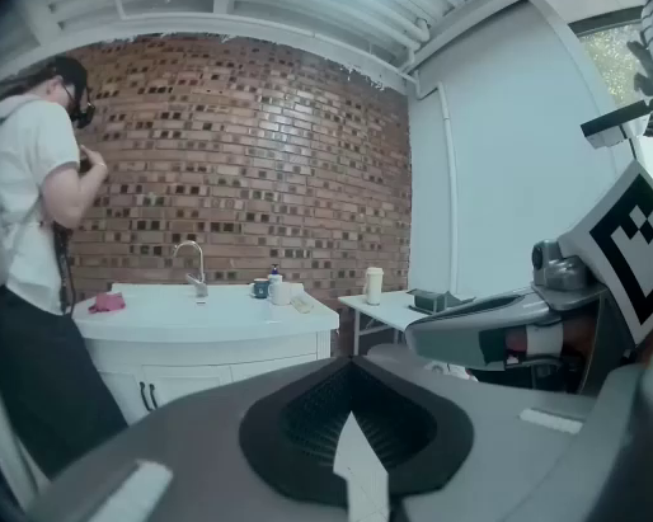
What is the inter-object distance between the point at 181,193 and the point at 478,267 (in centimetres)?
168.7

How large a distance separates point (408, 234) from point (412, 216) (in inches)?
6.05

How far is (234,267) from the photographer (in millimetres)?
971

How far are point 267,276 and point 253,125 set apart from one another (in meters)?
0.862

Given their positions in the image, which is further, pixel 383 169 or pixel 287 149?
pixel 383 169

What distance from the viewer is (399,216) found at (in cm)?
139.4

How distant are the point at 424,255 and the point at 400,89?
1.591m

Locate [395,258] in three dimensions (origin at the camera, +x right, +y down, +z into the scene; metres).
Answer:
(0.528, -0.021, 1.402)

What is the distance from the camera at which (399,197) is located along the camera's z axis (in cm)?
138.6

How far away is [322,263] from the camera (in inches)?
45.88

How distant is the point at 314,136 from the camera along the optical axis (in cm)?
109.1

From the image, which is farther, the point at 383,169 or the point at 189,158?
the point at 383,169

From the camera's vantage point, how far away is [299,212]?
1.092 meters

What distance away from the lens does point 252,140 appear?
954mm

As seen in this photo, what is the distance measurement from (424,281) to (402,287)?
0.643 feet

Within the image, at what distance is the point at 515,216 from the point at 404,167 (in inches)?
36.64

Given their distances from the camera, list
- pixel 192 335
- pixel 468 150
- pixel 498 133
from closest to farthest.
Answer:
pixel 192 335
pixel 498 133
pixel 468 150

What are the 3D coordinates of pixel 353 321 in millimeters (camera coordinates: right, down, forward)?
(179, 413, 1245)

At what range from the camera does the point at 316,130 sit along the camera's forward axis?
3.590 ft

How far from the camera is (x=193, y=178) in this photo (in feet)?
2.813

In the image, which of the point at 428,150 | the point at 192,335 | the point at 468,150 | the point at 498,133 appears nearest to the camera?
the point at 192,335

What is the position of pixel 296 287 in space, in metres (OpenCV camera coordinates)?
(-0.167, 0.148, 1.063)

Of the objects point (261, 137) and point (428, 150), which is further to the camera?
point (428, 150)
